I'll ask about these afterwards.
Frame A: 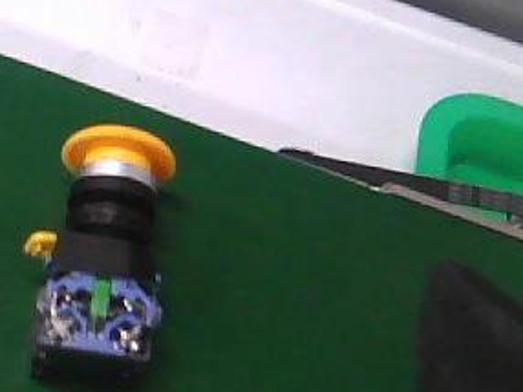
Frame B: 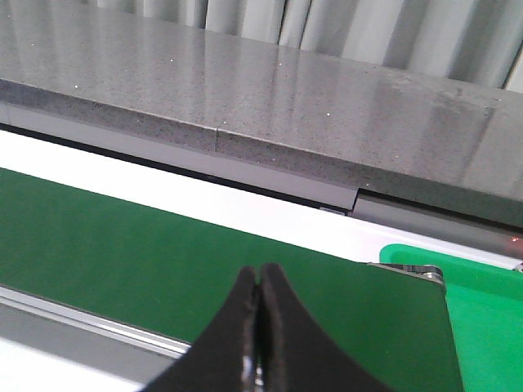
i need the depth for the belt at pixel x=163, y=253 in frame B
~39.2 centimeters.
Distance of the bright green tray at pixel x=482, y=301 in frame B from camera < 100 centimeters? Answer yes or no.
Yes.
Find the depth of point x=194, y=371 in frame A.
~29.2 centimeters.
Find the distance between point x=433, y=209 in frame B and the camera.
~58.7 centimeters.
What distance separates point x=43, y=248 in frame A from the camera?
~29.4 centimeters.
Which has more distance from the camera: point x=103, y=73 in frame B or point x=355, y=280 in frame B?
Point x=103, y=73 in frame B.
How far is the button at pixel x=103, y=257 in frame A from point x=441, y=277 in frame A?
~16.8 centimeters.
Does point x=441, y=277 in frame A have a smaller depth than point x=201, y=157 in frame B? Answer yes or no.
Yes.
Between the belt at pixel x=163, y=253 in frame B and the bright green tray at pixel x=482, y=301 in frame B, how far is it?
~38.4 centimeters.
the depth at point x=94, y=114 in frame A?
~32.9 centimeters.
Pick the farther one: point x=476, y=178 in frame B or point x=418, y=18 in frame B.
Point x=418, y=18 in frame B.
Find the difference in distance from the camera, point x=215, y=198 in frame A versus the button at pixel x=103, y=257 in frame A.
~5.3 centimeters.
